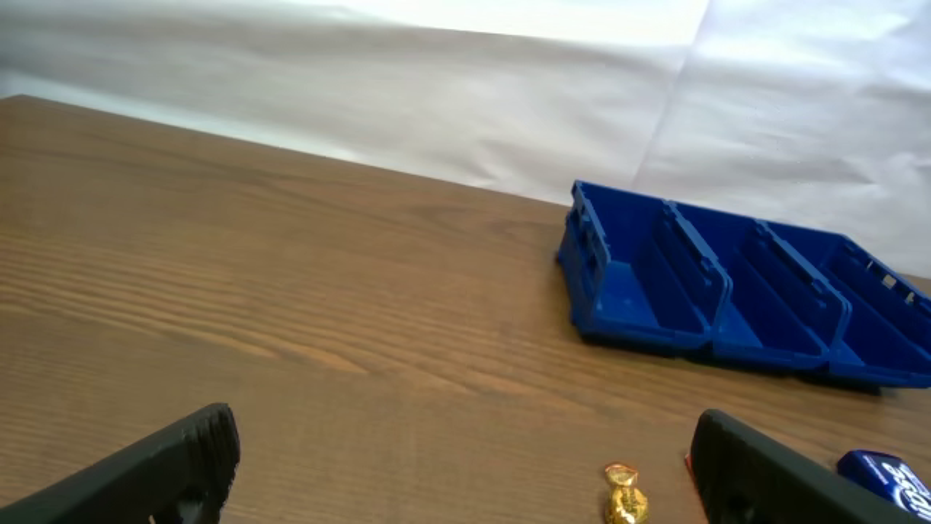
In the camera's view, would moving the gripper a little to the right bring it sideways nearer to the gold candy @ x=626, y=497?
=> yes
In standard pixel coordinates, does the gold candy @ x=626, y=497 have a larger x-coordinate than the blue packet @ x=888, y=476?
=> no
